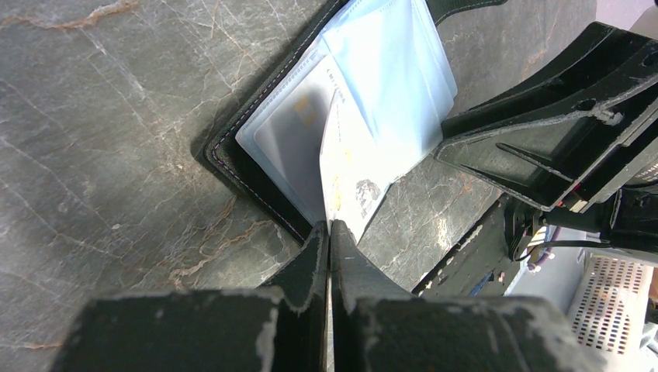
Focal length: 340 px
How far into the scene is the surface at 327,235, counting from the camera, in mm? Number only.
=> 124
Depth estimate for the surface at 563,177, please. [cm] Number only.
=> 19.8
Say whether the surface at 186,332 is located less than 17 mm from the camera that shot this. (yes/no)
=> no
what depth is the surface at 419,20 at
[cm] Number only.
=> 18.8
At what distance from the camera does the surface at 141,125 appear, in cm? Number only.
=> 11.2
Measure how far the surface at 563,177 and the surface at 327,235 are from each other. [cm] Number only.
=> 16.0
